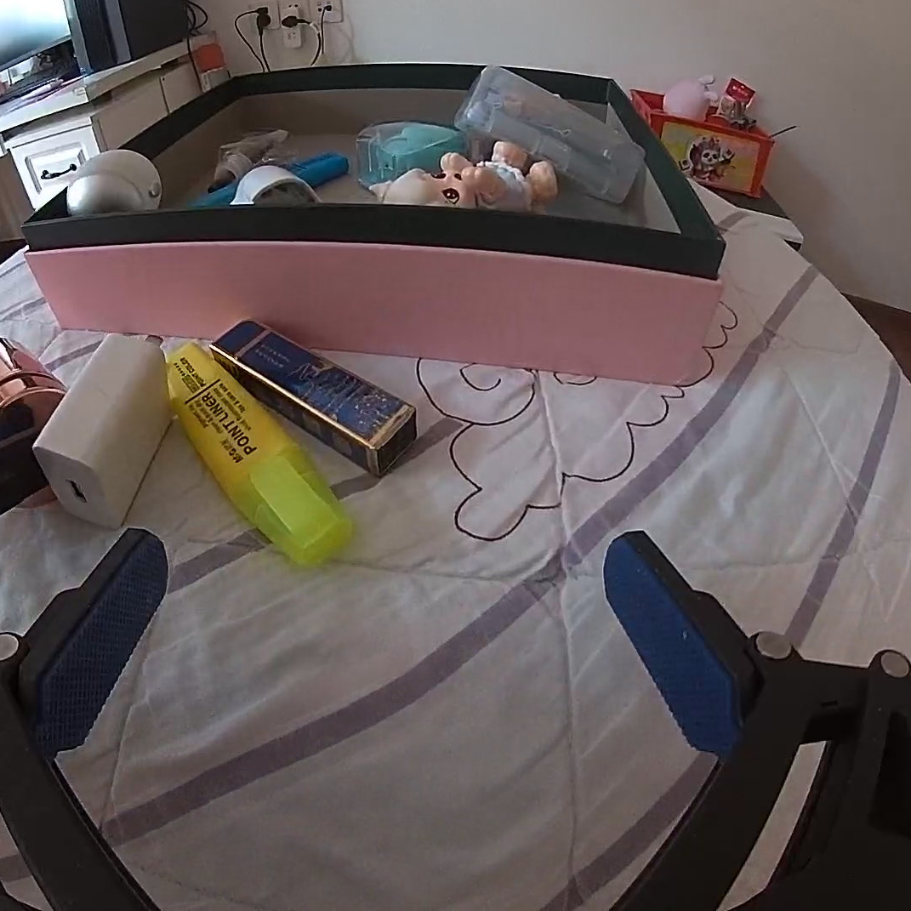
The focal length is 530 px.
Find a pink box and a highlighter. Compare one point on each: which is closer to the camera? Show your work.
Pink box: pixel (375, 308), depth ≈ 17.8 cm
Highlighter: pixel (256, 452), depth ≈ 14.8 cm
Depths: 14.8 < 17.8
Closer: highlighter
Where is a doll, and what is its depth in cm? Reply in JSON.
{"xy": [464, 180], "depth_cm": 20.2}
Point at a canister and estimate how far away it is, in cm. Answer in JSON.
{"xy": [1, 393], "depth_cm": 13.5}
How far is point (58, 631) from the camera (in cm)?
6.8
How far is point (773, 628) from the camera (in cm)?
10.2
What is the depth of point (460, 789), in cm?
9.1
